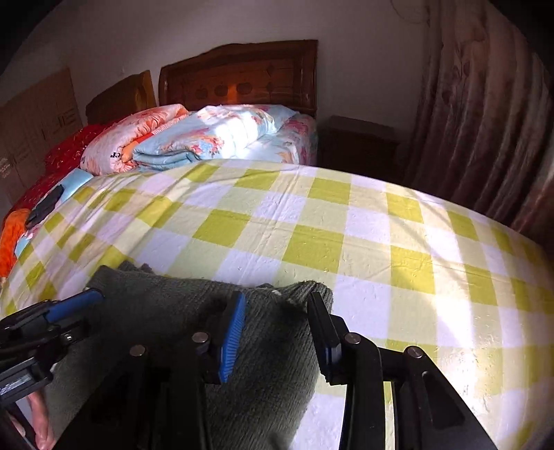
Along the camera's viewing axis, the point at column 355, row 140 is 1.158 meters out.
Relative to the camera, the point at column 143, row 218 is deeper than the point at column 230, row 348 by 0.188 meters.
The point at column 114, row 320 appears at a camera distance of 0.110 meters.
